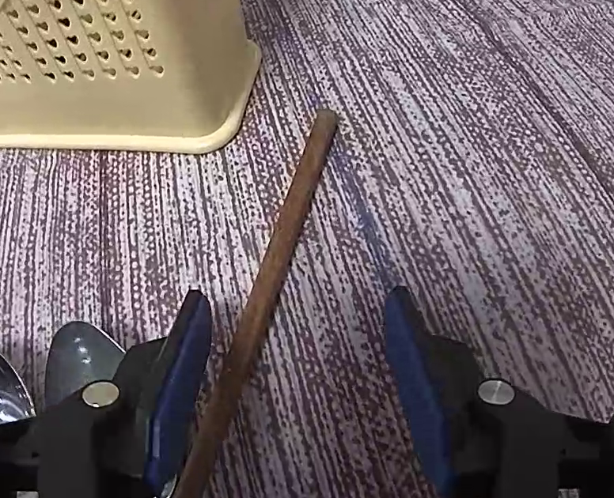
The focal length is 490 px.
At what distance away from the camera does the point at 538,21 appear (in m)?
0.185

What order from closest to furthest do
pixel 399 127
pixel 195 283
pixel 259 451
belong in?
1. pixel 259 451
2. pixel 195 283
3. pixel 399 127

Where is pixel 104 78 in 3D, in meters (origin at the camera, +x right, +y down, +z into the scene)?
(-0.068, -0.055, 0.144)

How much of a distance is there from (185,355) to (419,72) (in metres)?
0.139

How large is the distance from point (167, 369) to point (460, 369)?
0.056 metres

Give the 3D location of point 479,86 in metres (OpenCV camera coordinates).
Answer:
(0.066, -0.060, 0.168)

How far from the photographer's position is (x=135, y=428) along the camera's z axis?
2.98 inches

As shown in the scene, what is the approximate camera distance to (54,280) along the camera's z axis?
14.9 cm

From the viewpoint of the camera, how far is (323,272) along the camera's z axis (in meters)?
0.142

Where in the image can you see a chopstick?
(273, 250)

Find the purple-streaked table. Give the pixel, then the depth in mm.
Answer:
(574, 77), 167 mm

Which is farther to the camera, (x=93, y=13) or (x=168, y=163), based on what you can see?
(x=168, y=163)

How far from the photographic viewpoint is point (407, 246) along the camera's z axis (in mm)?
142

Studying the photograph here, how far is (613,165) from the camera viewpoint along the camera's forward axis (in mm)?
145

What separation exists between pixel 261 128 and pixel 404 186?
0.057 m

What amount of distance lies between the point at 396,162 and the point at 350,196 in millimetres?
20

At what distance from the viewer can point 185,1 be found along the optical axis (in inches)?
4.80

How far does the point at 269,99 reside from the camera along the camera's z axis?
0.178m
